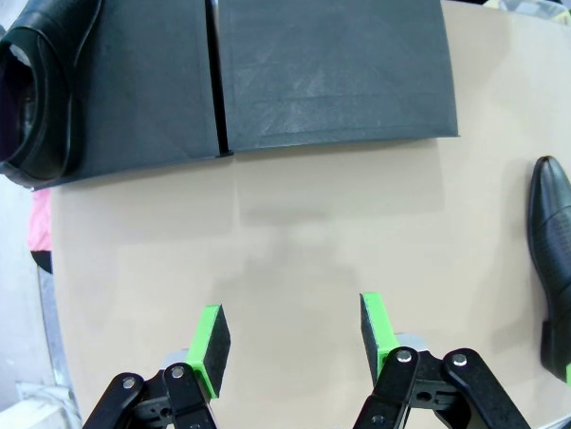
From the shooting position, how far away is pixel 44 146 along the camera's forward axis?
0.23 m

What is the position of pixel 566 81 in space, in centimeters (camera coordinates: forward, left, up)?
(35.2, -40.8, 19.6)

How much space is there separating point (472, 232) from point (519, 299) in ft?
0.35

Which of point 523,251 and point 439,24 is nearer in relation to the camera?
point 439,24

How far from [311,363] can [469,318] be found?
183 millimetres

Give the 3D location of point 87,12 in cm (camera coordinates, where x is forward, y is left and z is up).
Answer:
(24.7, 18.6, 19.0)

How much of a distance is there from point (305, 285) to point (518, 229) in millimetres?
258

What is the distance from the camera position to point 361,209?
1.142 feet

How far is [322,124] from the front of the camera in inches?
11.46

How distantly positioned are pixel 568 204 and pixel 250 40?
1.255 feet

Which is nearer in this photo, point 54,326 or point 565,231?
point 565,231

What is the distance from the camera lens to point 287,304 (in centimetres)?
34.3

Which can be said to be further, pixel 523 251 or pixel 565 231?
pixel 523 251

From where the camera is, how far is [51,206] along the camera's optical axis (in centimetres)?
35.8

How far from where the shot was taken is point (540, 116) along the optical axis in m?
0.35

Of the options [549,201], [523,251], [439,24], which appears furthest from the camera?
[523,251]

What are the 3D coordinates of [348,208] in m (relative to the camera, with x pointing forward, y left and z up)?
(0.349, -0.064, 0.006)

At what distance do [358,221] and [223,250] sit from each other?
0.463 feet

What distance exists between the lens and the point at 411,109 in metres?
0.29

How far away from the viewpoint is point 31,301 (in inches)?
49.15

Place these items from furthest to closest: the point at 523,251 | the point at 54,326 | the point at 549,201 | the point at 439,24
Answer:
the point at 54,326 → the point at 523,251 → the point at 549,201 → the point at 439,24

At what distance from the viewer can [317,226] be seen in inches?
13.71

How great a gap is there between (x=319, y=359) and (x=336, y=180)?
7.35 inches
